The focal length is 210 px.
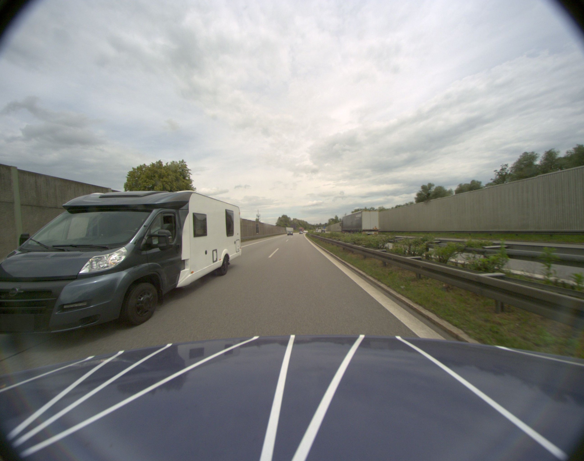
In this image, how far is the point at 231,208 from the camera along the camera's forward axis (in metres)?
8.09

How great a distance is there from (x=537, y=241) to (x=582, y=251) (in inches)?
194

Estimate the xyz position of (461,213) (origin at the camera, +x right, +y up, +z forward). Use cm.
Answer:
(1776, 208, 2161)

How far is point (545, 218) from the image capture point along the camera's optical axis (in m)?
14.3

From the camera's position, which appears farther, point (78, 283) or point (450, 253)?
point (450, 253)

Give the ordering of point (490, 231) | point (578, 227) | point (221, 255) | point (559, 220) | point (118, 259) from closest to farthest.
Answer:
point (118, 259) → point (221, 255) → point (578, 227) → point (559, 220) → point (490, 231)

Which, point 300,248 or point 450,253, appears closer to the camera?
point 450,253

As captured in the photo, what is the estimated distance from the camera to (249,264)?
10.2 meters

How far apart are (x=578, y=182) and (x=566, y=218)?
2244 millimetres

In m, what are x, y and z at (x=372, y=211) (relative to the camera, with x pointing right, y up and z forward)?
(11.12, 3.05, 28.76)

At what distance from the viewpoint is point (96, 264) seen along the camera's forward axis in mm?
3197

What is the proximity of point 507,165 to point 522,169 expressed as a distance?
455 inches

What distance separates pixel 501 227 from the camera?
1751 cm

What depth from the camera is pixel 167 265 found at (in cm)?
425

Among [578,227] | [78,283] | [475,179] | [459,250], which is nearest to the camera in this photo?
[78,283]

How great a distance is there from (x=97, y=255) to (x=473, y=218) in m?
27.0

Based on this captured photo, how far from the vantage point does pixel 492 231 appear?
1632 cm

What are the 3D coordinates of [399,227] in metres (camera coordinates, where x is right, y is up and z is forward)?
(18.23, 0.96, 35.12)

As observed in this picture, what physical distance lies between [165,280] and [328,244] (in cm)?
1517

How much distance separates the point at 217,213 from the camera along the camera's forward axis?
6.65 m

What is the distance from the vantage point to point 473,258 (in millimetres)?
4616

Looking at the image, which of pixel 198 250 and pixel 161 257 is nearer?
pixel 161 257

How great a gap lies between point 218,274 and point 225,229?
159 centimetres
